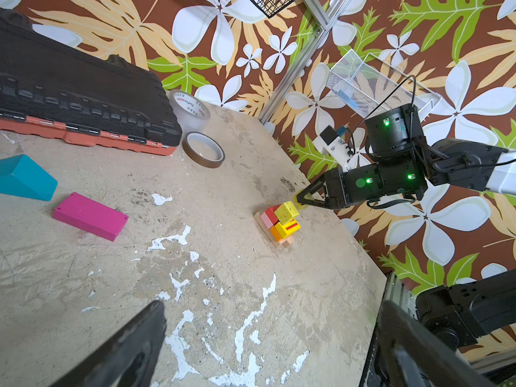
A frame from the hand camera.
If this image were mirrored left-to-right, would the yellow-green cube near (x=287, y=211) then be to the right or left of the magenta block near (x=78, y=211)?
Answer:
left
Should a hand pushing the magenta block near (x=78, y=211) toward the gripper rest on its left side, camera's view?
Answer:
yes
If this were one lens of a stereo pair, which would show the larger disparity between left and right images: the magenta block near (x=78, y=211) or the yellow-green cube near (x=287, y=211)?
Answer:
the magenta block
